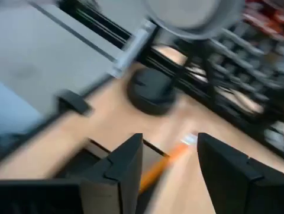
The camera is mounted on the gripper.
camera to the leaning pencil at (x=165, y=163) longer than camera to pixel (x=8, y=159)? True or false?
False.
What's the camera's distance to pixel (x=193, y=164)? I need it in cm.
35.5 centimeters.
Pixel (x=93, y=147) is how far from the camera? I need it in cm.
30.3 centimeters.
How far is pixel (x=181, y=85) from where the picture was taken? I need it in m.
0.488 meters.
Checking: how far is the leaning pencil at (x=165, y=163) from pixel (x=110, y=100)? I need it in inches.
8.0 inches.
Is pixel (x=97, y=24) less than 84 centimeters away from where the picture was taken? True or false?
True.
